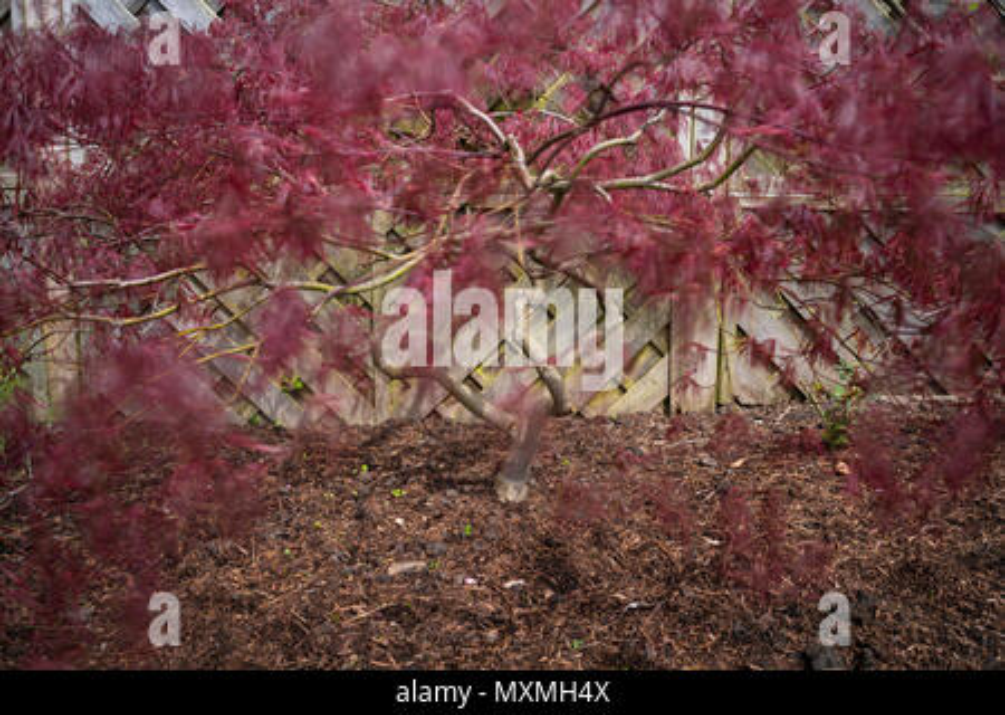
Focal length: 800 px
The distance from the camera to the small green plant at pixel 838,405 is 1.81m.
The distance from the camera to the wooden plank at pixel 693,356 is 1.94m.
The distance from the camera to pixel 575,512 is 1.48m.
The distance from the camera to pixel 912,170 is 0.98m.
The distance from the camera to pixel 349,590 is 1.32m.
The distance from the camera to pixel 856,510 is 1.52m.
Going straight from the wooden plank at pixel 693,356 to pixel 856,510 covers 0.55m.
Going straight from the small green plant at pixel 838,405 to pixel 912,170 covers 0.93m.
